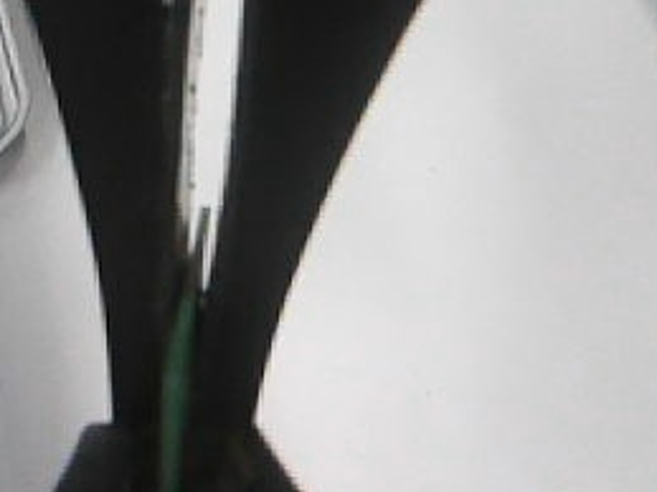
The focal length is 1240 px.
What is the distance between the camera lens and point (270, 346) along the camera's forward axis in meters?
0.124

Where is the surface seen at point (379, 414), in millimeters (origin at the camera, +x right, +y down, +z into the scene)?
(13, 44, 329)

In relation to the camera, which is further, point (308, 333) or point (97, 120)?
point (308, 333)

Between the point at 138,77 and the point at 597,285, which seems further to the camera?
the point at 597,285

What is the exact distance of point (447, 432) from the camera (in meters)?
0.326

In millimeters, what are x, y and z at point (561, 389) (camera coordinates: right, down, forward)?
(59, 36, 329)

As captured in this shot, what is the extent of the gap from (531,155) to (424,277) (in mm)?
46

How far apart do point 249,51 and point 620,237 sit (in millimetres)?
248

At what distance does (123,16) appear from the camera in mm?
108

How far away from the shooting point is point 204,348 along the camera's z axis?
0.406ft

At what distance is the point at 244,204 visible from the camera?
0.381 feet

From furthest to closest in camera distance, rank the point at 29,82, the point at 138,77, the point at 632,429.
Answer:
the point at 29,82 > the point at 632,429 > the point at 138,77

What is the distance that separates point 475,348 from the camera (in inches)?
13.15

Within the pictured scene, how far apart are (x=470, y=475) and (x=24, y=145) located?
0.519 ft

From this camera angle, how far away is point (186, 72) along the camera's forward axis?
11.3cm

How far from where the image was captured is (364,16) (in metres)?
0.109

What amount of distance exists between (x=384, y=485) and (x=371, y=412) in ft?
0.063

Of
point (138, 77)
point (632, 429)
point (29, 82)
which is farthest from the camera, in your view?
point (29, 82)

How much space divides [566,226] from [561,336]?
0.101ft

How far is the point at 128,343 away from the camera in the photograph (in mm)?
121

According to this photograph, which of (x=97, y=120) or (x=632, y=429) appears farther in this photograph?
(x=632, y=429)

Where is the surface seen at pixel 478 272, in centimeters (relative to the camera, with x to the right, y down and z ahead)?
(3.9, 0.7, 34.1)

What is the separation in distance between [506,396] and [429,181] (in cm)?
6.3
